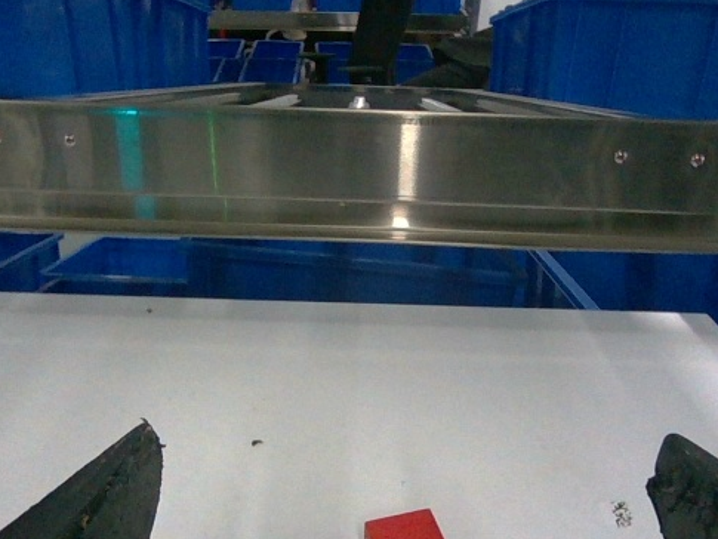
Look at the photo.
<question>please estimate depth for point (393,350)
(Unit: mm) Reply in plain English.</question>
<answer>The picture puts point (393,350) at a depth of 480 mm.</answer>
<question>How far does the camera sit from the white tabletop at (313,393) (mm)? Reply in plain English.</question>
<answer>From the viewpoint of this photo, the white tabletop at (313,393) is 427 mm away.</answer>
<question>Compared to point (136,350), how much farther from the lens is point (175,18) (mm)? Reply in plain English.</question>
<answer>Along the optical axis, point (175,18) is offset behind point (136,350) by 598 mm.</answer>
